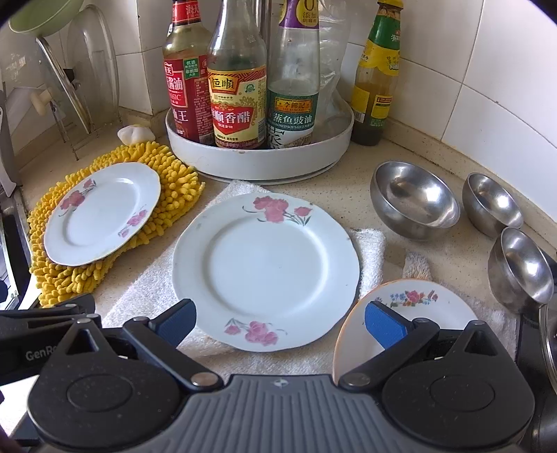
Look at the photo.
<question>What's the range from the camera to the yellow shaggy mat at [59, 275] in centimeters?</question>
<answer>20.5 centimetres</answer>
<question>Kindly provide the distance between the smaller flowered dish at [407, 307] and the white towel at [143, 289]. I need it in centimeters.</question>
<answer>24.9 centimetres</answer>
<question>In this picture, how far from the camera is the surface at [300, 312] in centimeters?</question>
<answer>21.3 centimetres</answer>
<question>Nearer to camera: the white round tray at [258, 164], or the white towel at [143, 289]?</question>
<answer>the white towel</answer>
